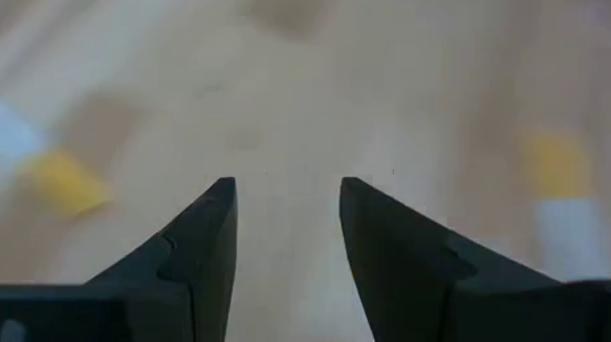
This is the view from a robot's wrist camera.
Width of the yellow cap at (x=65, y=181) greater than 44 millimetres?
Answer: No
